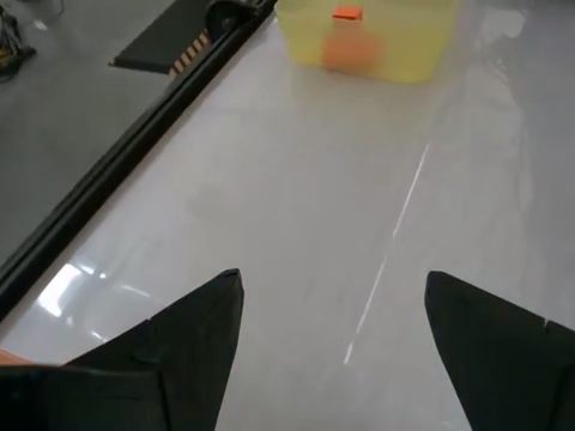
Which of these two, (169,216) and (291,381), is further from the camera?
(169,216)

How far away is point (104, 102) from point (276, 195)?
2025 mm

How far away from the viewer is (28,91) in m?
2.282

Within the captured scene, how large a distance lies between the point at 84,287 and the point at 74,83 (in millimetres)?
2304

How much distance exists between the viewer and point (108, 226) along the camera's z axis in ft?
1.244

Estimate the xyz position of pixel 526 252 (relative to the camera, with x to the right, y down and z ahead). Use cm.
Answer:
(18.1, 2.8, 28.5)

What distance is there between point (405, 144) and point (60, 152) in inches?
76.53

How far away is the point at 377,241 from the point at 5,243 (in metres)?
1.766

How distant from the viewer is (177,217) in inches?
14.57

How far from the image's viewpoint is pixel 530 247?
0.287m

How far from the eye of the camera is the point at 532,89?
38.0cm

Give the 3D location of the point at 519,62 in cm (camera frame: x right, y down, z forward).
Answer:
(24.9, -16.4, 40.5)

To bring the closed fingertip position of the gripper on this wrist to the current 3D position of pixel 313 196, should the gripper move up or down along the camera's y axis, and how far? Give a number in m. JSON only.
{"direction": "up", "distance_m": 0.037}

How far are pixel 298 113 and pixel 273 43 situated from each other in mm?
147

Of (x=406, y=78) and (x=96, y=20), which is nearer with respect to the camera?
(x=406, y=78)

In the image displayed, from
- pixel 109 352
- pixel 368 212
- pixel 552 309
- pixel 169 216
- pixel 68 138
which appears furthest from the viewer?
pixel 68 138

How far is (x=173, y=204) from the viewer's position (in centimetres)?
38.0

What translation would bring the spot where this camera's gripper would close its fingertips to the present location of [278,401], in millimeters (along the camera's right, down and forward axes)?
(-20, 105, 150)

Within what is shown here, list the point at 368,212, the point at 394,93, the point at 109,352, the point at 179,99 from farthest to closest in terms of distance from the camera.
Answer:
the point at 179,99 > the point at 394,93 > the point at 368,212 > the point at 109,352

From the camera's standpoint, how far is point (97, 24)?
8.571 feet

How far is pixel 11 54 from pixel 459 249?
3.084m

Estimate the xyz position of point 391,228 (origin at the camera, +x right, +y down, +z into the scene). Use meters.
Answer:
(0.086, 0.010, 0.320)

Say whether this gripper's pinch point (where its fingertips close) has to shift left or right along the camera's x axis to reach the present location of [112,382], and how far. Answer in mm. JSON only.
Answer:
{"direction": "left", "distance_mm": 35}

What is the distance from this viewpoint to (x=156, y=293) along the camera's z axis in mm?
325

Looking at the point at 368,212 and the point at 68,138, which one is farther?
the point at 68,138

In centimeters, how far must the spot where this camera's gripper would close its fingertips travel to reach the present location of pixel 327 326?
18.4

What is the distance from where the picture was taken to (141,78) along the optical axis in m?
2.118
